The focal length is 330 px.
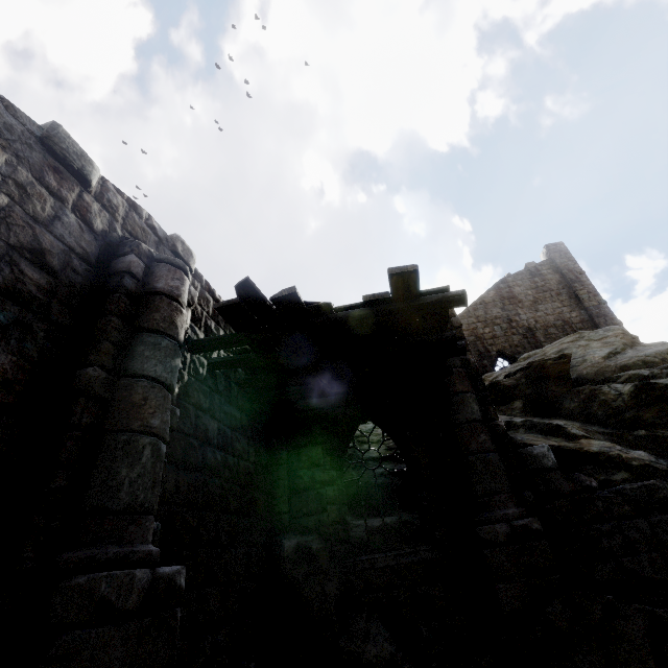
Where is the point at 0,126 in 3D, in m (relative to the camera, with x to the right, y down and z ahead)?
(-3.31, -2.06, 3.31)

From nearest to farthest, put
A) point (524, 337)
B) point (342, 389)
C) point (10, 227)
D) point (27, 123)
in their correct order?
point (10, 227)
point (27, 123)
point (342, 389)
point (524, 337)

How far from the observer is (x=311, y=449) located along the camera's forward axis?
7781 mm

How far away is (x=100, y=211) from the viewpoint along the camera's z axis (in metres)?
4.36

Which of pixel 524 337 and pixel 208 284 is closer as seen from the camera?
pixel 208 284

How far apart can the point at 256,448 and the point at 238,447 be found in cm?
75

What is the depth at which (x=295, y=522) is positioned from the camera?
7047 millimetres

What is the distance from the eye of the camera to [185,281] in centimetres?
488

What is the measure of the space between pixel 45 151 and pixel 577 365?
18435mm

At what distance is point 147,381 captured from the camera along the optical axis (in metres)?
3.71

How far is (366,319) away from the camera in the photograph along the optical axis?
15.3ft

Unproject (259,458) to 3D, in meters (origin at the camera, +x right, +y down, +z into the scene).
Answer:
(-1.59, 2.65, 7.10)

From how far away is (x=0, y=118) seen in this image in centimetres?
333

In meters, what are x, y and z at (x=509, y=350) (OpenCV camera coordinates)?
(11.43, 1.05, 21.70)

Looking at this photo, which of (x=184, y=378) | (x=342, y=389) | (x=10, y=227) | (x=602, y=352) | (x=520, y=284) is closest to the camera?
(x=10, y=227)

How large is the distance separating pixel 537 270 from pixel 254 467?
25391 mm

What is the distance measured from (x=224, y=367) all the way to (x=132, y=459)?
8.29 feet

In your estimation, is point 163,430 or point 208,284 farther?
point 208,284

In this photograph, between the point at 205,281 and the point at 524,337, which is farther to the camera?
the point at 524,337

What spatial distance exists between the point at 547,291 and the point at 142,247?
25981 mm

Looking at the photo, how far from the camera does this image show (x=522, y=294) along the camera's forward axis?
935 inches

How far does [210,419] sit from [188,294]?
2.13 meters

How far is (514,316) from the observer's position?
22953mm
